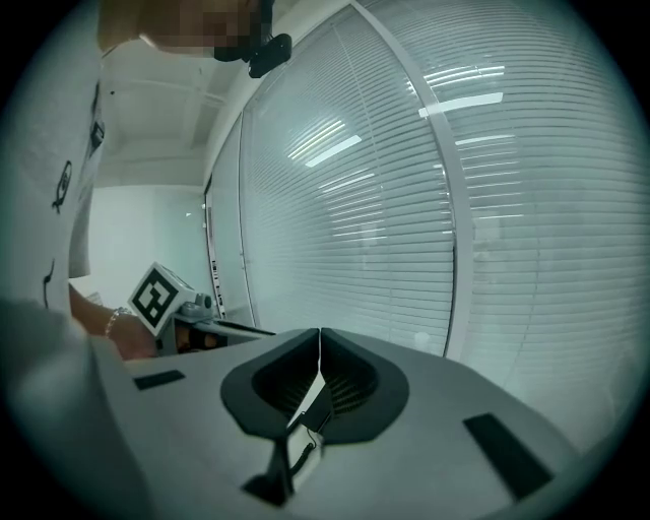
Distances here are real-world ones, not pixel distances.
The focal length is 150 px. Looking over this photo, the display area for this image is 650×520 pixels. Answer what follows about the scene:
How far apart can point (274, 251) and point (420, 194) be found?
62.0 centimetres

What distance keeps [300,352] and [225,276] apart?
1.64 m

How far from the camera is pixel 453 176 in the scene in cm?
21.5

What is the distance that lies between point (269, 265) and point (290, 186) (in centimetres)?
39.9

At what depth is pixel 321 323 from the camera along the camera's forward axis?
55.9 centimetres

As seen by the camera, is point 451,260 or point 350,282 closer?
point 451,260

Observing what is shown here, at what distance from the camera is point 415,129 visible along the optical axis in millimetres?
274

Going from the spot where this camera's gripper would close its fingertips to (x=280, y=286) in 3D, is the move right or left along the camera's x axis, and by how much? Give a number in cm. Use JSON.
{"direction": "left", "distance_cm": 20.8}

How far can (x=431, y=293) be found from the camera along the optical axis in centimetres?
31.0

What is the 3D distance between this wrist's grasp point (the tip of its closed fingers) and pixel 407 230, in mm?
324

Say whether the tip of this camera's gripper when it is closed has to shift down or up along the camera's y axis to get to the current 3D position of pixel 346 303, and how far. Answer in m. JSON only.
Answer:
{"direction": "down", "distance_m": 0.091}

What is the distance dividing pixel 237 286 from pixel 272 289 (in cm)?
60.0

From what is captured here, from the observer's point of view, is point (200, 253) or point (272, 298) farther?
point (200, 253)

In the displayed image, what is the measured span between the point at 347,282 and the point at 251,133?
3.676 ft

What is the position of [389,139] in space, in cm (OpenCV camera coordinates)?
(16.4, -30.4, 32.1)

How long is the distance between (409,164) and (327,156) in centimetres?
26.9

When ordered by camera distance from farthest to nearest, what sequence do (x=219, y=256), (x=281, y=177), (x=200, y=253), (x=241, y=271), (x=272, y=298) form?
(x=200, y=253) > (x=219, y=256) > (x=241, y=271) > (x=272, y=298) > (x=281, y=177)

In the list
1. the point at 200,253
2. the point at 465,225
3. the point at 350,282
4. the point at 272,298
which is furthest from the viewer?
the point at 200,253

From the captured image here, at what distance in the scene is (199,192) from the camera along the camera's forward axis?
221.2 cm

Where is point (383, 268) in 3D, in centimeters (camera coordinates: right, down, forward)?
(15.0, 2.8, 38.4)

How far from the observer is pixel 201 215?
88.93 inches

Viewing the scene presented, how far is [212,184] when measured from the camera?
1.59 meters

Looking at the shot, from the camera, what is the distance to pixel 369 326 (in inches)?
16.84

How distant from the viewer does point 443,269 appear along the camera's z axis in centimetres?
28.8

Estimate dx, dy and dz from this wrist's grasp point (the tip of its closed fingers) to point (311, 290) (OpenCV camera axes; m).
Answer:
(-0.048, 0.073, 0.465)

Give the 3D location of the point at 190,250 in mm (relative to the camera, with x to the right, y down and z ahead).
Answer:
(-2339, -128, 2147)

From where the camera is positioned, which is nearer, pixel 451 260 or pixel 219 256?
pixel 451 260
